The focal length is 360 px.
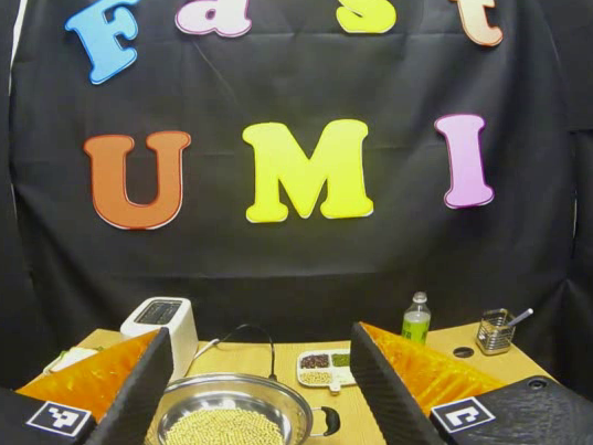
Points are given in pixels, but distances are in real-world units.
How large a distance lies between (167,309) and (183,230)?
260mm

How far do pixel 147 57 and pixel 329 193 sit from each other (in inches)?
26.82

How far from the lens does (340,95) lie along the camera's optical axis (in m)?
0.88

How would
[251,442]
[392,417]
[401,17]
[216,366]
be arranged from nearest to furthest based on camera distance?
[392,417] → [251,442] → [216,366] → [401,17]

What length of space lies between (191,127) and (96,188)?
333mm

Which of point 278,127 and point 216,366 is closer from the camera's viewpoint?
point 216,366

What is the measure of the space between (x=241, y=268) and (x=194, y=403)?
46.4 cm

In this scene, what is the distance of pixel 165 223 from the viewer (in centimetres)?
89.0

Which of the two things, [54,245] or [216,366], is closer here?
[216,366]

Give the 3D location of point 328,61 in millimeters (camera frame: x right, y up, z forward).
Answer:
(95, 493, 865)

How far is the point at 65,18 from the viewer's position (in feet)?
2.61

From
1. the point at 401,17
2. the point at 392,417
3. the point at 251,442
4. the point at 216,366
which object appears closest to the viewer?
the point at 392,417

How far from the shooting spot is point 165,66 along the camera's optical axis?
84.8 cm

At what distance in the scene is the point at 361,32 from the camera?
859 mm

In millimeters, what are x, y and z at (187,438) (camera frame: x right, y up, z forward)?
(-154, -384, 427)

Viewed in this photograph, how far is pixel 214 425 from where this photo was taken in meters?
0.46

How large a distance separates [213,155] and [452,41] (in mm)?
801

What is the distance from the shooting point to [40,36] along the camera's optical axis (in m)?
0.80

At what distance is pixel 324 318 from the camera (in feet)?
3.09

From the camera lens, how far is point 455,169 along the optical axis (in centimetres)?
89.7

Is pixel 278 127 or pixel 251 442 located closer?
pixel 251 442

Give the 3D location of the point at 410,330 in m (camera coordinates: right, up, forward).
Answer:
(0.238, -0.260, 0.683)

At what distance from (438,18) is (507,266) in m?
0.86
